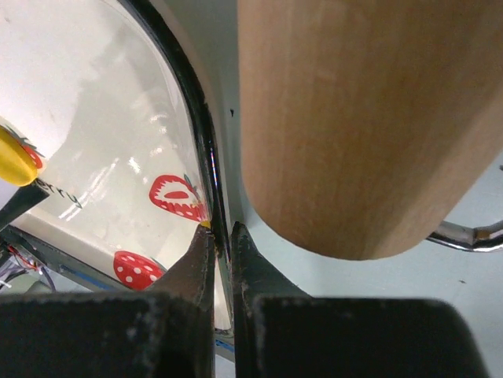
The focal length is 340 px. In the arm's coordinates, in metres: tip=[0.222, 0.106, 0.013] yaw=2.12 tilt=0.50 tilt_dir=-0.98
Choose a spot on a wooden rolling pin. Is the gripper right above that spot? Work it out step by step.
Wooden rolling pin: at (394, 88)
Where the gripper would land: (229, 222)
Error right in the image ~ 0.039 m
Error up in the image ~ 0.108 m
Image right, in the arm's axes = (cos(yaw), sin(yaw)) = (cos(2.12), sin(2.12)) = (-0.522, 0.853)
Image up, in the arm's axes = (-sin(yaw), cos(yaw)) = (-0.853, -0.522)
Move = error right * image right + error up * image up = 0.039 * (-0.522, 0.853) + 0.108 * (-0.853, -0.522) = (-0.112, -0.023) m
Target = tip + move = (0.222, 0.106) + (-0.112, -0.023) = (0.110, 0.083) m
Distance to move = sqrt((-0.112)**2 + (-0.023)**2) = 0.114 m
Lined up (within 0.02 m)? 0.114 >= 0.02, so no
